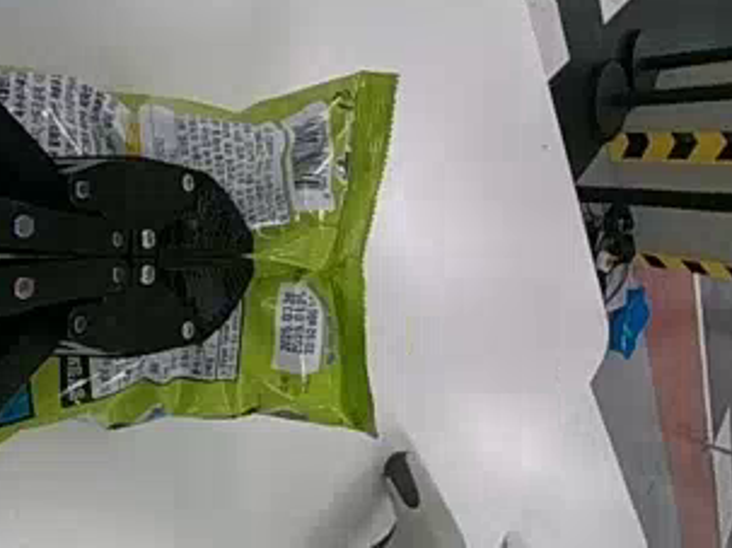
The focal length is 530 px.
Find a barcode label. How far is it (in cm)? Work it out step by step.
Position in the image: (308, 124)
Opposite edges: (291, 159), (332, 155)
Apparent size = √((332 - 291)² + (159 - 155)²) = 41 px
Physical size ≈ 2.0 cm
Distance from the camera = focal length · physical size / apparent size = 530 · 2.0 / 41 = 25.9 cm
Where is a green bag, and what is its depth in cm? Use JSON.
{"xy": [293, 153], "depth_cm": 24.9}
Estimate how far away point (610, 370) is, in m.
2.72
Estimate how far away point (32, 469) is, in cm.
22.9
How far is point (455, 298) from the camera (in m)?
0.43
